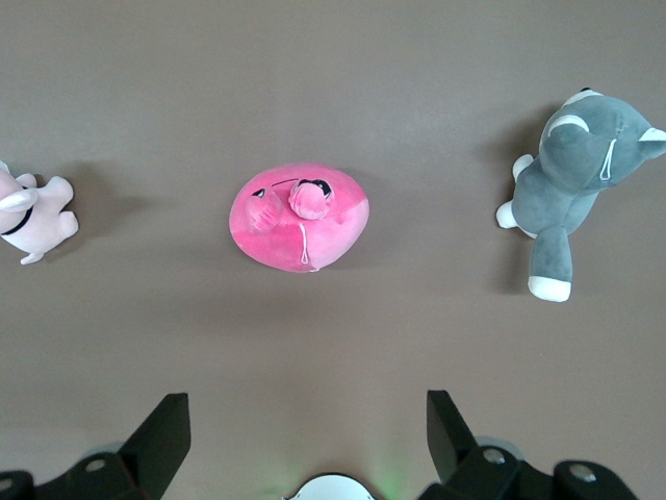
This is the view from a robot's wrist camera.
Input: Verify: TCP axis passes within 3 cm of the toy seen at 300,217.
A. No B. Yes
Output: A
Input: If the hand keeps moving straight where it points, how far until the fingertips are level with the toy seen at 300,217?
A. 64.5 cm B. 32.0 cm
Output: B
